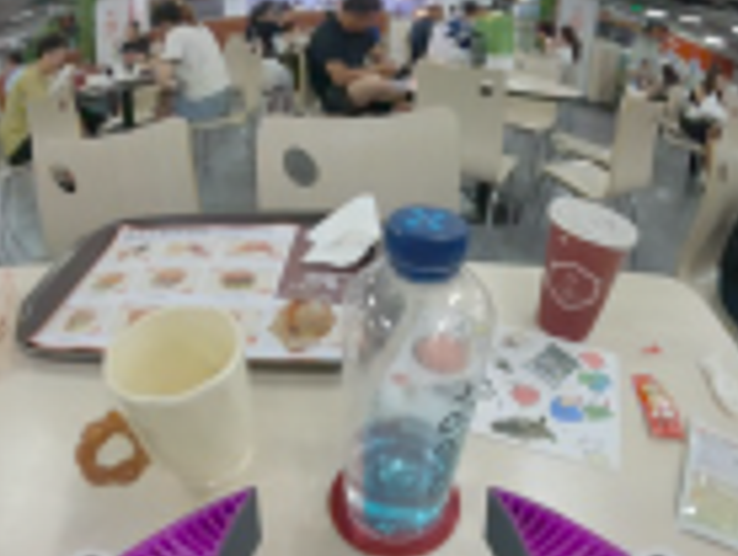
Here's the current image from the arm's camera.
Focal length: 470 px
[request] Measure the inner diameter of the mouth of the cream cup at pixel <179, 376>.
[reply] Around 0.083 meters.
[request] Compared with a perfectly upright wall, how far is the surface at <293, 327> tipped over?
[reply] Around 89 deg.
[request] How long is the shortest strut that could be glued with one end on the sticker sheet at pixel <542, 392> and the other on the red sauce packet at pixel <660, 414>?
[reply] Around 0.015 meters.
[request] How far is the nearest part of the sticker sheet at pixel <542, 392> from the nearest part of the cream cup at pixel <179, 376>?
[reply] Around 0.174 meters.
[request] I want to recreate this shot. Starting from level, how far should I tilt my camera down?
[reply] Around 33 deg.
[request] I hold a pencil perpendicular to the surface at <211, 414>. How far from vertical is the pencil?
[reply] Around 86 deg.
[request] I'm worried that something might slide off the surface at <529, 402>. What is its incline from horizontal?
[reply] Around 1 deg.
